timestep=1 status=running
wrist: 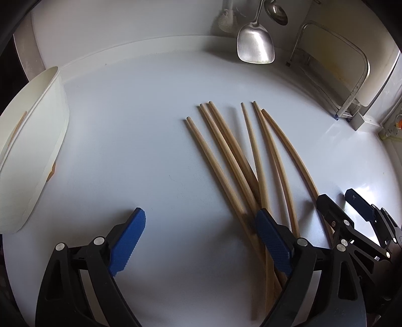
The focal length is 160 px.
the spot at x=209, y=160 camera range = 14.2 centimeters.
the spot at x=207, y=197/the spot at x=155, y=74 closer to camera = The spot at x=207, y=197.
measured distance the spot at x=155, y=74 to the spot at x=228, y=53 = 19.3 centimeters.
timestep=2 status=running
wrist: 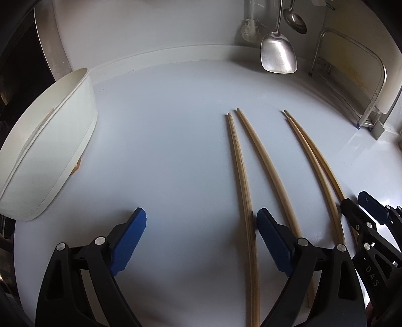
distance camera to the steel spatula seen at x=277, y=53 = 21.6 centimeters.
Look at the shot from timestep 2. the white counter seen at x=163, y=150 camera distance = 15.7 centimeters.
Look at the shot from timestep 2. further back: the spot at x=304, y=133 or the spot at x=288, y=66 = The spot at x=288, y=66.
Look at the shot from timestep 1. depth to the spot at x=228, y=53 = 28.5 centimeters.
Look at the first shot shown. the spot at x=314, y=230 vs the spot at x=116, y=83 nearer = The spot at x=314, y=230.
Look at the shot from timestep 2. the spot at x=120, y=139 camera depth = 17.0 centimeters.
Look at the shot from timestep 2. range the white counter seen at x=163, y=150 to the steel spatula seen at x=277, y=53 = 29.5 centimeters.
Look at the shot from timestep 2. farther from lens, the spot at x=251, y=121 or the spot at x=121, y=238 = The spot at x=251, y=121.
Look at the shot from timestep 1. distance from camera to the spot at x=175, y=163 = 14.1 centimeters.
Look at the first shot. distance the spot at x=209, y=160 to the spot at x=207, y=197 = 3.5 centimeters.
